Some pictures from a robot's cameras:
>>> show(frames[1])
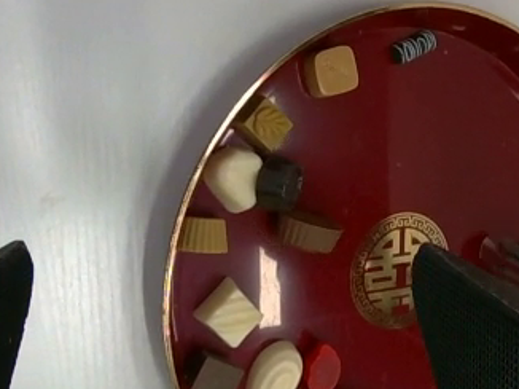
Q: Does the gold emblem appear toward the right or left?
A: right
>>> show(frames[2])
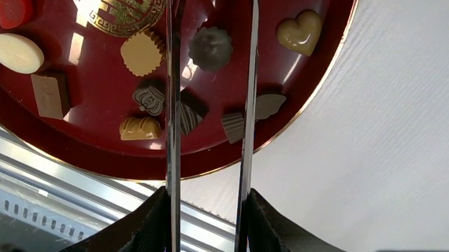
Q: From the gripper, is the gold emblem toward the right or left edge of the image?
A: left
